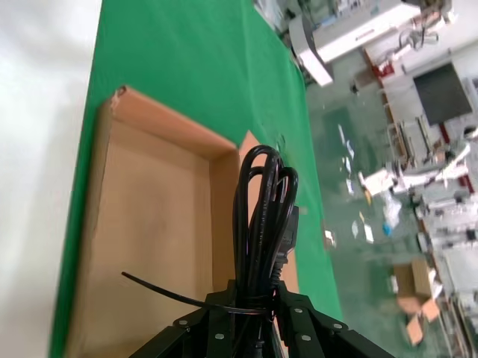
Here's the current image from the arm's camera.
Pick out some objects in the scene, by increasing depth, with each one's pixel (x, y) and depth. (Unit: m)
1. open cardboard box: [162, 185]; 0.352 m
2. open cardboard box: [415, 298]; 3.411 m
3. clear plastic bag: [392, 206]; 4.486 m
4. black monitor: [441, 91]; 5.752 m

